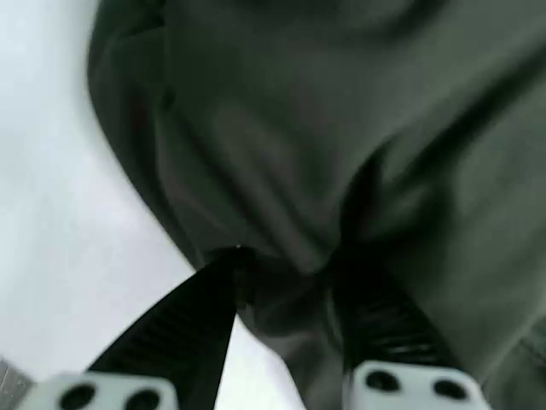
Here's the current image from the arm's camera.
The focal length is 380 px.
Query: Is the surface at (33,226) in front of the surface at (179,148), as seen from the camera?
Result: no
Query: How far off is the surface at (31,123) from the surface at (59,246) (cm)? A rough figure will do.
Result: around 5 cm
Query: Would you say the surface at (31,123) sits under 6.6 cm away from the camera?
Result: no
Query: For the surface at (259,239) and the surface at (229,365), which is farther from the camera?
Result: the surface at (229,365)
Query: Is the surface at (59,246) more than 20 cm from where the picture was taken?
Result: no
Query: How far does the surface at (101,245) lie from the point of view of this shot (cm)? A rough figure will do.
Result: around 17 cm
